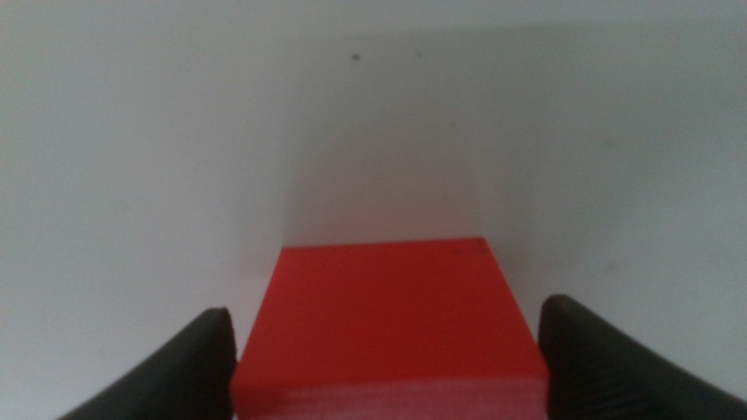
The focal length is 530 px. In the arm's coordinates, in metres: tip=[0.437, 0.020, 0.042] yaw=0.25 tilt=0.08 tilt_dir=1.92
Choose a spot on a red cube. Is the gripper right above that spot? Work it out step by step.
Red cube: at (391, 321)
Spot straight below the gripper: (395, 339)
Offset right in the picture ~ -0.001 m
Offset up in the picture ~ 0.009 m
Picture right, in the arm's axes = (cos(yaw), sin(yaw)) = (cos(0.25), sin(0.25)) = (0.969, 0.247)
Picture up, in the arm's axes = (-sin(yaw), cos(yaw)) = (-0.247, 0.969)
Move = offset right * picture right + offset up * picture up = -0.001 * (0.969, 0.247) + 0.009 * (-0.247, 0.969) = (-0.003, 0.008) m
Target = tip + move = (0.437, 0.020) + (-0.003, 0.008) = (0.434, 0.028) m
Length of the move = sqrt((-0.003)**2 + 0.008**2) = 0.009 m
Lined up (within 0.02 m)? 0.009 < 0.02, so yes
